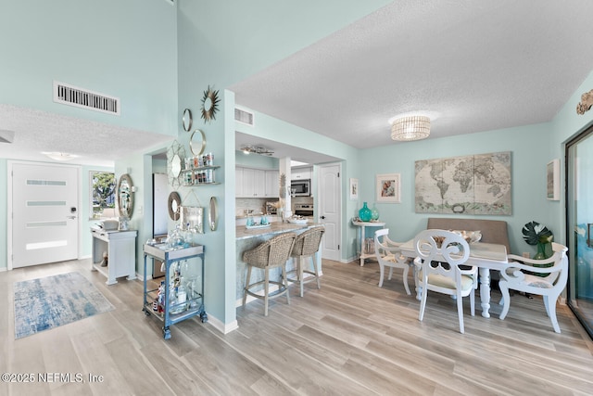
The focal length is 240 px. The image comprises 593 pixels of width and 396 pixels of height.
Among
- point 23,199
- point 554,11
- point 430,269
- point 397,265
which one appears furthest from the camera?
point 23,199

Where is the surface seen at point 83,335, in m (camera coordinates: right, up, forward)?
(-2.08, -1.34, 2.36)

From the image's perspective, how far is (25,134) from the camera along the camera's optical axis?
2.85m

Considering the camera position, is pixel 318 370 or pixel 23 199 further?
pixel 23 199

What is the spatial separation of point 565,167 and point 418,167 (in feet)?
6.24

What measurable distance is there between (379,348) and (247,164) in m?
4.50

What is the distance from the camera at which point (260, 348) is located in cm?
215

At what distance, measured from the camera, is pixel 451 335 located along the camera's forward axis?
2314 millimetres

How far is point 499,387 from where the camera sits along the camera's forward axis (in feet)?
5.53

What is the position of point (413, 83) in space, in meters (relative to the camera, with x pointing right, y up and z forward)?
(1.14, 1.11, 2.35)

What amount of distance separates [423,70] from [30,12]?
11.6 ft

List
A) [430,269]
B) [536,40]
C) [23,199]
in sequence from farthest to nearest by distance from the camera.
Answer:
[23,199]
[430,269]
[536,40]

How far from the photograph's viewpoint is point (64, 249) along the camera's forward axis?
16.6 feet

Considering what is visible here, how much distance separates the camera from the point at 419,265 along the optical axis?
2.77m

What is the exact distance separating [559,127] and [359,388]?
384 cm

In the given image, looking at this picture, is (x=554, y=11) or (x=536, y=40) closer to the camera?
(x=554, y=11)

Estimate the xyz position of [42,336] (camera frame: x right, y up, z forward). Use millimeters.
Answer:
(-2465, -1338, 2338)

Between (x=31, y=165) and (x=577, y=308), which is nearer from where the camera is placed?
(x=577, y=308)

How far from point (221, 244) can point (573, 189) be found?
3.96 m

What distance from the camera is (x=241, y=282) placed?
3.04 meters

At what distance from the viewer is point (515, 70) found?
6.83 feet

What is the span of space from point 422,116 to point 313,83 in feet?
5.36

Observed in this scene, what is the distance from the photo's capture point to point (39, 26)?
7.25ft
